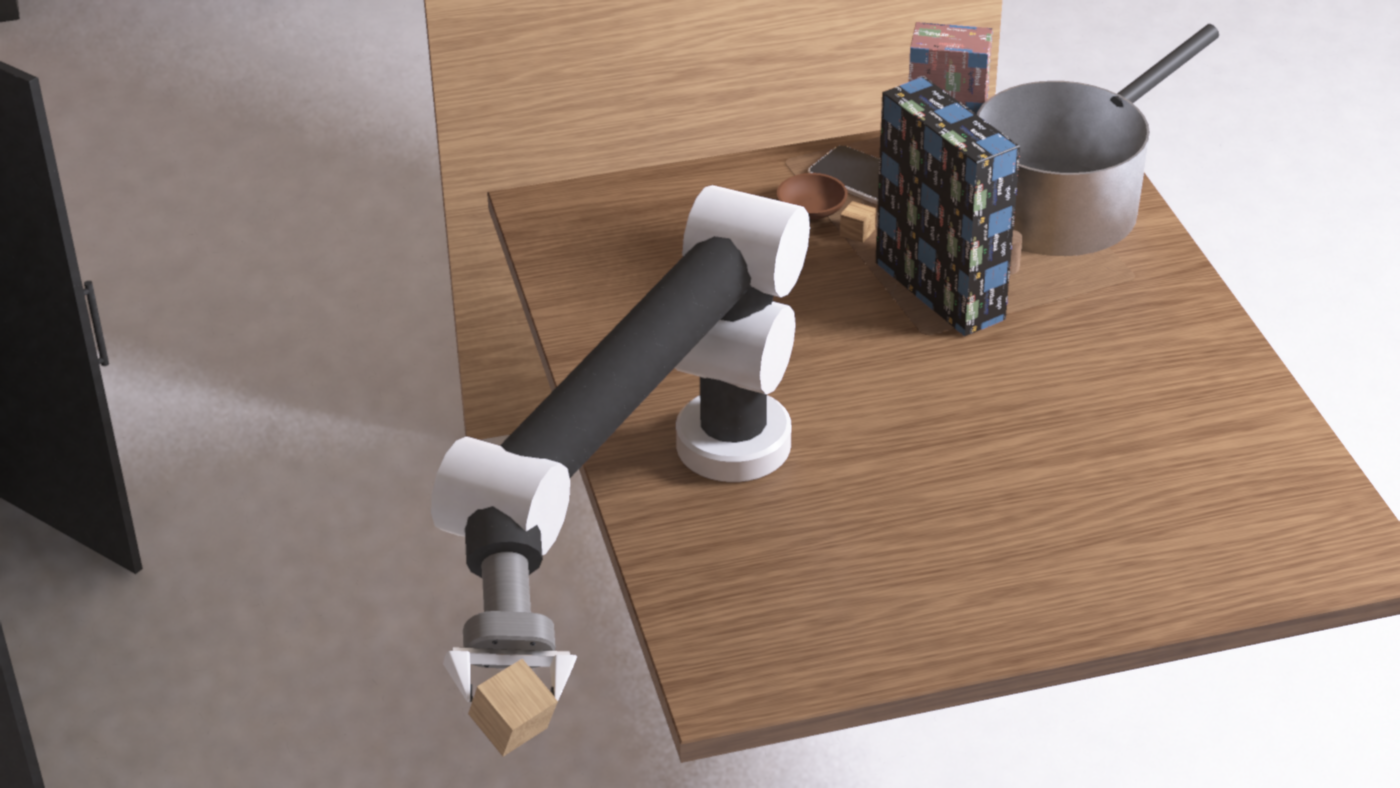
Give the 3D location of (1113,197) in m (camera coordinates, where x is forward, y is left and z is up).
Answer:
(2.788, -0.471, 0.224)

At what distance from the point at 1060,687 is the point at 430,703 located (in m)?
0.825

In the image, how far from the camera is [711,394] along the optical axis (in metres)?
2.490

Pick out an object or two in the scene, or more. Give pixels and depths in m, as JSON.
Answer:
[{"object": "bowl", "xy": [813, 194], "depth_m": 2.921}, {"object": "block", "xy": [857, 221], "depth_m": 2.836}]

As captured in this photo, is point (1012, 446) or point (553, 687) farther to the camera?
point (1012, 446)

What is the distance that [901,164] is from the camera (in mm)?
2692

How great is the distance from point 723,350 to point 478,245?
3.398ft

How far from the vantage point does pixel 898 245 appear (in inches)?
108.64

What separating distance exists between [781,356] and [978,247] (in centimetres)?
29.5

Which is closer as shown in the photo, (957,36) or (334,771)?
(957,36)

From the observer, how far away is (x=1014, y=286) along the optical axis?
2780mm

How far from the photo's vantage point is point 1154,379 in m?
2.647

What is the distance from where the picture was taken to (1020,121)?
2.928 m

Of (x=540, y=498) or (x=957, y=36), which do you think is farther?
(x=957, y=36)

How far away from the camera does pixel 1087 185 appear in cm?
276.1

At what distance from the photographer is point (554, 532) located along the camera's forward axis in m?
2.298

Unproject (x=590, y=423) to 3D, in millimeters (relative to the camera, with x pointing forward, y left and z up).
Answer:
(2300, 103, -28)

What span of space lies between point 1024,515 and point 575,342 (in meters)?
0.551
